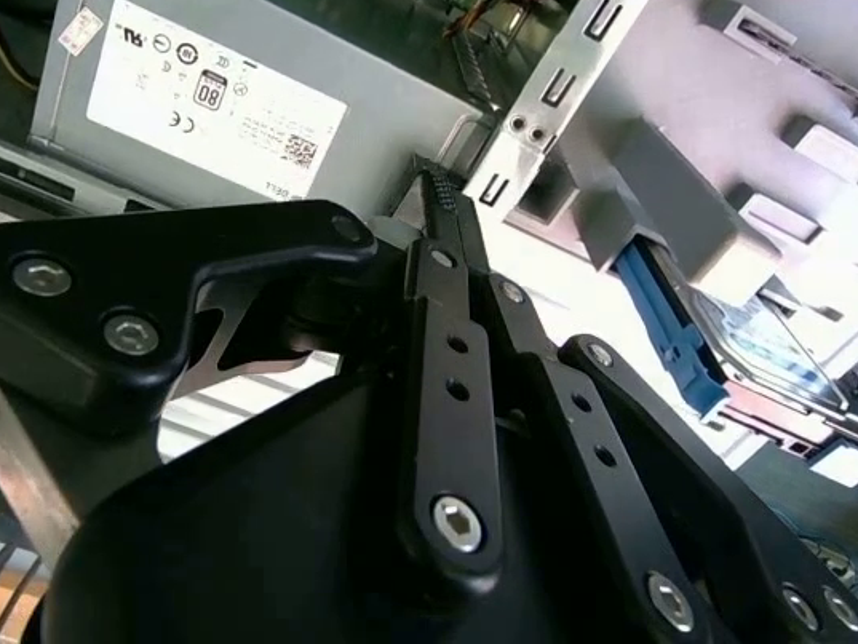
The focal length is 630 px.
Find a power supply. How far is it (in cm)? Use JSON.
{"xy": [250, 87], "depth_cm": 20.3}
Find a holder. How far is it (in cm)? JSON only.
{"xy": [692, 221], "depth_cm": 26.9}
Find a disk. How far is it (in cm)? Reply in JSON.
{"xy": [775, 365], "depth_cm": 29.2}
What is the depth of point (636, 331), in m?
0.442
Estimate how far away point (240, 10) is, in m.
0.191
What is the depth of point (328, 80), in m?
0.201
